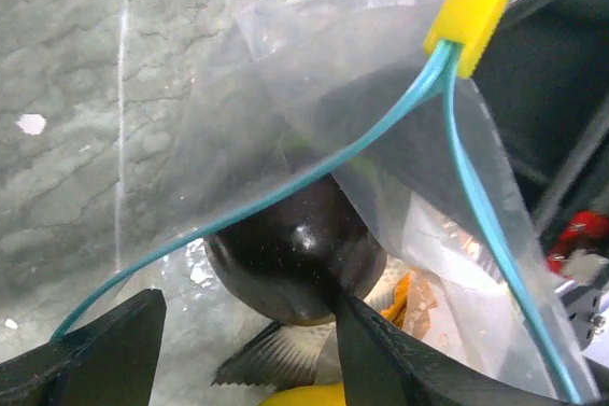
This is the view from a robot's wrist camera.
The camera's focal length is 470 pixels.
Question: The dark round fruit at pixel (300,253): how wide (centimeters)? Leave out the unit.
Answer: 4.8

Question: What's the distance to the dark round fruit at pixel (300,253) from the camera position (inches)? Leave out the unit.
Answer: 5.5

